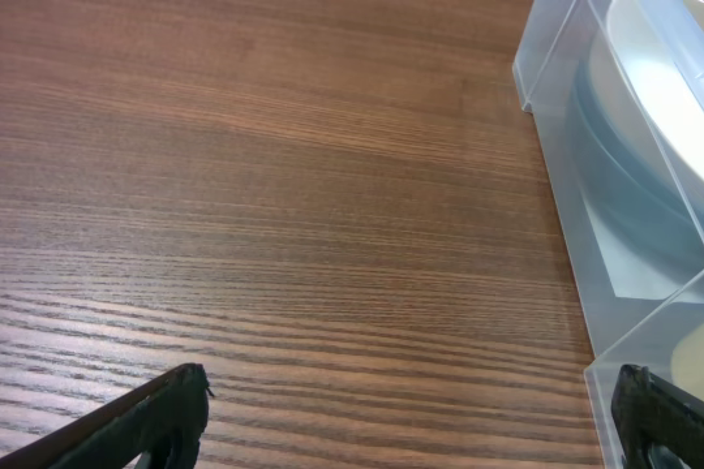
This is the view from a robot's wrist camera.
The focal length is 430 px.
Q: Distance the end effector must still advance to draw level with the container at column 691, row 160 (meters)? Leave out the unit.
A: 0.120
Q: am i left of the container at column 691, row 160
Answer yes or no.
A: yes
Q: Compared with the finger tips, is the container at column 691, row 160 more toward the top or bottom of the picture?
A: top
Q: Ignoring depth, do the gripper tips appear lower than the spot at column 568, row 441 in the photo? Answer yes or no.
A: no
